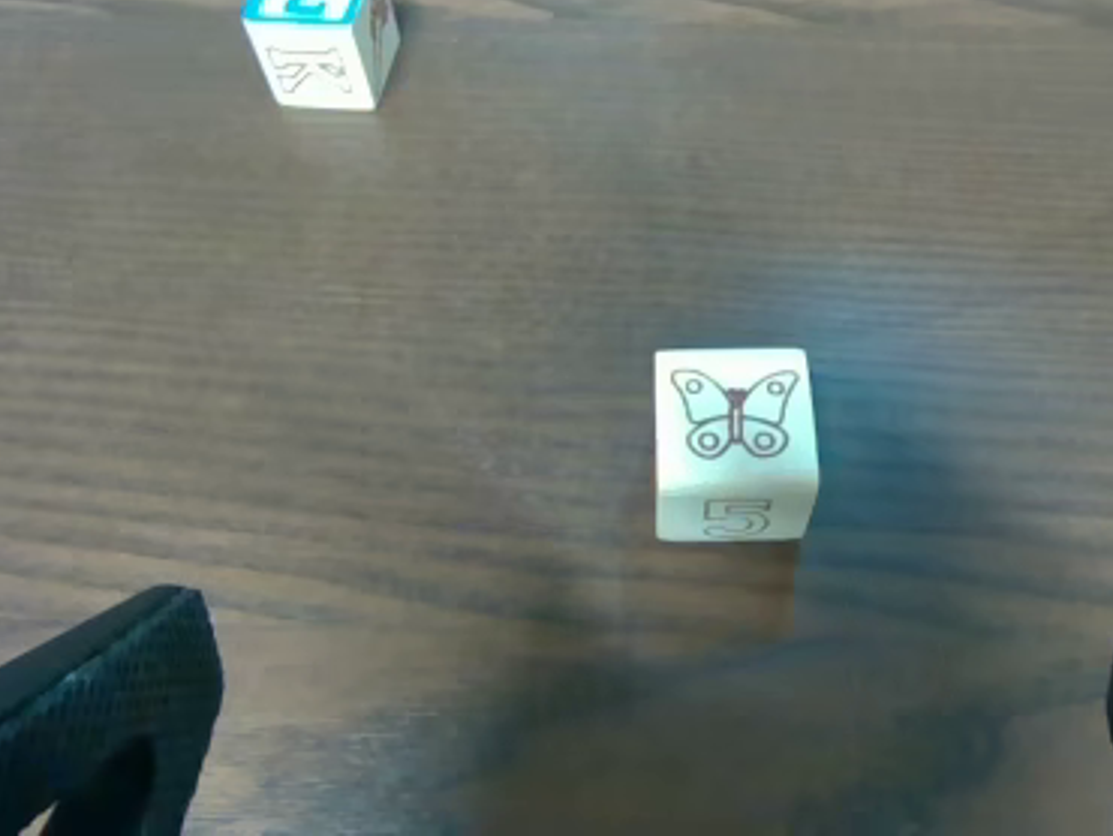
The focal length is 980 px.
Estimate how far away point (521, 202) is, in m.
0.255
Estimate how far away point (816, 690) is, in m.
0.188
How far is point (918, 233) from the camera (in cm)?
25.0
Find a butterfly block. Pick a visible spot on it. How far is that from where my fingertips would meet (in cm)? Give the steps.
Where the fingertips would meet: pixel (647, 642), depth ≈ 9.5 cm
Butterfly block: pixel (732, 395), depth ≈ 18.6 cm
Forward = object depth − fingertip depth = 18.6 − 9.5 = 9.1 cm
Right of the fingertips ≈ 1.5 cm
Down from the fingertips ≈ -1.5 cm
Total distance = √(forward² + right² + down²) = √(9.1² + 1.5² + (-1.5)²) = 9.3 cm
